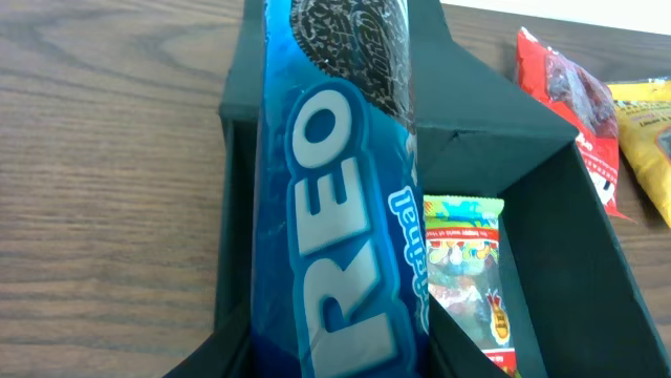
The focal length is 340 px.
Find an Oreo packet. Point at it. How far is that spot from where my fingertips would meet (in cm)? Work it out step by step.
Where the fingertips would meet: at (334, 310), depth ~ 9.5 cm
Oreo packet: at (341, 274), depth ~ 6.4 cm
Ahead = object depth - fingertip depth = 6.4 - 9.5 = -3.1 cm
Right of the fingertips ~ 0.2 cm
Down from the fingertips ~ -1.8 cm
Straight-line distance = sqrt(ahead**2 + right**2 + down**2) = sqrt((-3.1)**2 + 0.2**2 + (-1.8)**2) = 3.6 cm
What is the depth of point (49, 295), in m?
0.18
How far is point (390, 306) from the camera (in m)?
0.06
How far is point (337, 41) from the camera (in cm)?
7.4
